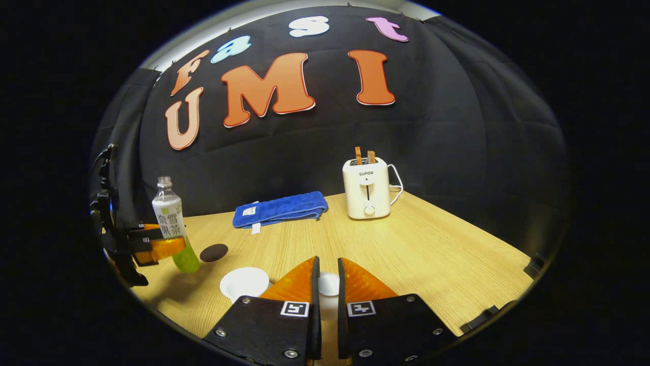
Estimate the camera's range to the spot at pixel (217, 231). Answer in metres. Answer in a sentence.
The spot at pixel (217, 231) appears at a camera distance of 0.495 m.
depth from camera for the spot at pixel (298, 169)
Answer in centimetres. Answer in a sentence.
The depth of the spot at pixel (298, 169) is 66.1 cm.
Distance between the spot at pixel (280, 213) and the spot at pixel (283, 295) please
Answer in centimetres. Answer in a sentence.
The segment joining the spot at pixel (280, 213) and the spot at pixel (283, 295) has a length of 49.7 cm.
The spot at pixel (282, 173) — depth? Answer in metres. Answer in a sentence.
The estimated depth of the spot at pixel (282, 173) from the camera is 0.661 m.
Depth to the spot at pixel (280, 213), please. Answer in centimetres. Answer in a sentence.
The spot at pixel (280, 213) is at a depth of 55.9 cm.
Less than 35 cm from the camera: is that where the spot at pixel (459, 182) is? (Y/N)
N.
